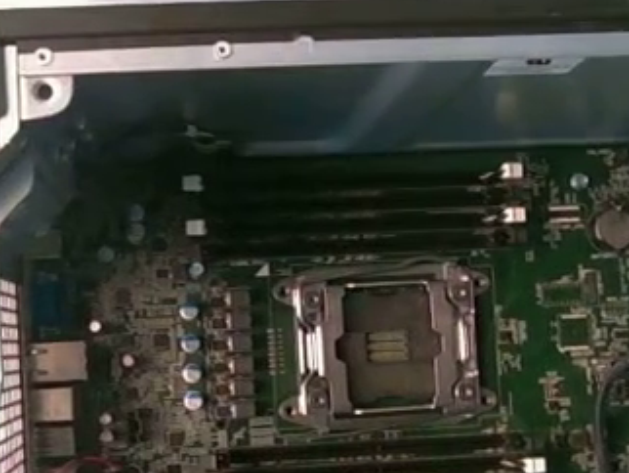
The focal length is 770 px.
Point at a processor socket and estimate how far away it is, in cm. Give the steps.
Pixel: (389, 337)
Endpoints: (297, 349), (475, 343)
Size in pixels = sqrt((475 - 297)^2 + (349 - 343)^2) = 178 px
True size ≈ 8.4 cm
Distance from the camera = focal length * true size / size in pixels = 770 * 8.4 / 178 = 36.3 cm
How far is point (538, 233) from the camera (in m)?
0.369
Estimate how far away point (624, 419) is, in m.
0.366
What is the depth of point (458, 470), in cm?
36.0
